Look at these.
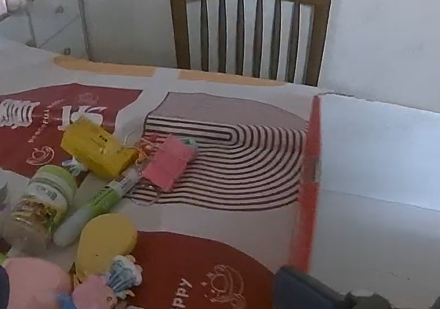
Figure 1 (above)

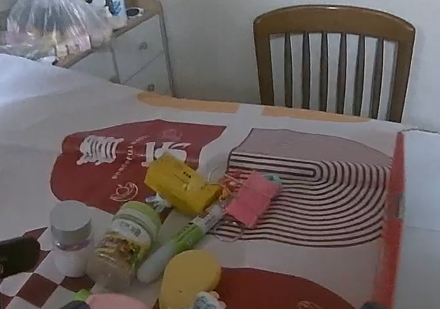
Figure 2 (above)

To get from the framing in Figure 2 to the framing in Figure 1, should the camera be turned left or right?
Right

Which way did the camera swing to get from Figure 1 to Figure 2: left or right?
Left

